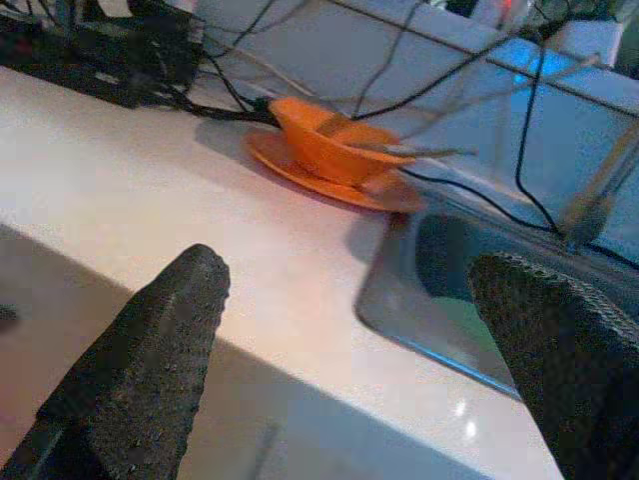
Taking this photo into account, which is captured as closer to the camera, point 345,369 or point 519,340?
point 519,340

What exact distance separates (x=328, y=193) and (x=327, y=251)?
0.369 feet

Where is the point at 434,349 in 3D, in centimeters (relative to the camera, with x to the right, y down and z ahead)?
(7.1, 6.9, 25.4)

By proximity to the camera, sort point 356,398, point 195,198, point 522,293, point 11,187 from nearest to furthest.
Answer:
point 522,293 < point 356,398 < point 11,187 < point 195,198

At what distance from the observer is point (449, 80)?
0.590 meters

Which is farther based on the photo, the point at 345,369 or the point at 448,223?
the point at 448,223

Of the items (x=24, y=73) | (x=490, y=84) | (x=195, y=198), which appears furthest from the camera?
(x=490, y=84)

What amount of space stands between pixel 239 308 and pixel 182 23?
559 millimetres

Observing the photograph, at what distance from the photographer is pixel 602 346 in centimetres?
6.4

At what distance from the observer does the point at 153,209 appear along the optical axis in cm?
29.4

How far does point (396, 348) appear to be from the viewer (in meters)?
0.244

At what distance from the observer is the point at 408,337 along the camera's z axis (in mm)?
255

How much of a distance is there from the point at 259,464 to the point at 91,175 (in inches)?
9.45

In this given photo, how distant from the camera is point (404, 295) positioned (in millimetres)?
302

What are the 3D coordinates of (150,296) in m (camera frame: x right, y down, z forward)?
(-0.032, 0.011, 0.074)

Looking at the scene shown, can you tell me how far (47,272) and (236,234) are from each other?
12.1 centimetres

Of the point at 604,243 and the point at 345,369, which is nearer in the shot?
the point at 345,369

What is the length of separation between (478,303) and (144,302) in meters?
0.078

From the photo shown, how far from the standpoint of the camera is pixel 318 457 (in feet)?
0.714

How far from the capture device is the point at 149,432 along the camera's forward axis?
62 mm

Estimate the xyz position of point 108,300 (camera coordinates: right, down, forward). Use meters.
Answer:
(-0.117, 0.033, 0.219)

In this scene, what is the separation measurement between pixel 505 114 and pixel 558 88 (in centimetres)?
7.3

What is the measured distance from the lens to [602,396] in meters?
0.062
